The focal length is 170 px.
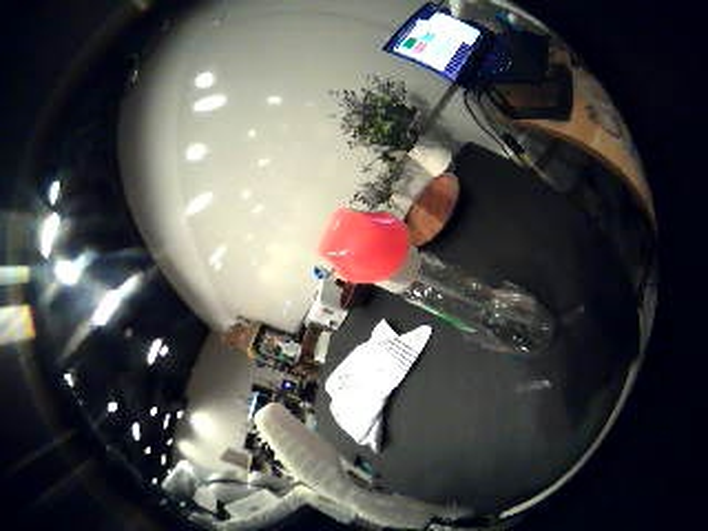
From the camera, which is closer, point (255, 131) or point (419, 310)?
point (419, 310)

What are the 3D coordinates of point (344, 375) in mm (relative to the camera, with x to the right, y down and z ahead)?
(-24, 344, 452)

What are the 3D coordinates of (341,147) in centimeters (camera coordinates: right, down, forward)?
(-4.1, -46.1, 58.7)

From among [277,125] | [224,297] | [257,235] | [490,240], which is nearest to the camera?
[490,240]

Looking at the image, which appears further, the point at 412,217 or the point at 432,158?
the point at 412,217

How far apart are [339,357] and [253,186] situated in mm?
965

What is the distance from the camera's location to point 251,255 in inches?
45.97

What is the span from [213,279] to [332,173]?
1.924 m

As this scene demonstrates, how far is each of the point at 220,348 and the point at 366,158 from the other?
23.474ft

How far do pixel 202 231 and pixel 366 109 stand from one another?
4.785 ft

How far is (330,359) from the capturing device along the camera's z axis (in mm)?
812

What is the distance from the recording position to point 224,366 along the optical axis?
13.745ft

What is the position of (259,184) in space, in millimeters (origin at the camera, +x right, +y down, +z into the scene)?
(-475, -401, 749)

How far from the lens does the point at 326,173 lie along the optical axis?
679 mm

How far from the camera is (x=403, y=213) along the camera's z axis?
2.078ft

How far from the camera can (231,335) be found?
2.050 m

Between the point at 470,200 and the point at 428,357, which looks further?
the point at 470,200

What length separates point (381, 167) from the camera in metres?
0.616

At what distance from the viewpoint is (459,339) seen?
9.82 inches

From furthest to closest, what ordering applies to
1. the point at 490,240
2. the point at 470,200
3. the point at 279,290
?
1. the point at 279,290
2. the point at 470,200
3. the point at 490,240

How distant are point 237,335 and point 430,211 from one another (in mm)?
2808

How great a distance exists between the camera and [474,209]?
1.087 ft

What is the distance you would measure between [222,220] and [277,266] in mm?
529
